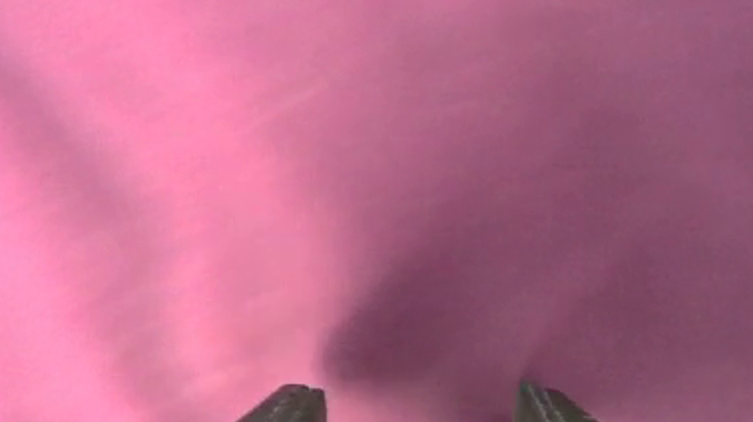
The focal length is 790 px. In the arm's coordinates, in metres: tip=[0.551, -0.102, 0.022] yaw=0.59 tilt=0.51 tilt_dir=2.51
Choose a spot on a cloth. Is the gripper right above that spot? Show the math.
Cloth: at (660, 118)
Spot straight below the gripper: (412, 374)
Gap right in the picture: about 0.042 m
Gap up in the picture: about 0.052 m
Picture right, in the arm's axes = (cos(yaw), sin(yaw)) = (cos(0.59), sin(0.59)) = (0.831, 0.556)
Picture up, in the arm's axes = (-sin(yaw), cos(yaw)) = (-0.556, 0.831)
Move = gap right * picture right + gap up * picture up = 0.042 * (0.831, 0.556) + 0.052 * (-0.556, 0.831) = (0.006, 0.067) m
New position = tip + move = (0.551, -0.102) + (0.006, 0.067) = (0.557, -0.035) m
Length of the move = sqrt(0.006^2 + 0.067^2) = 0.067 m
Lined up (within 0.02 m)? 0.067 >= 0.02, so no
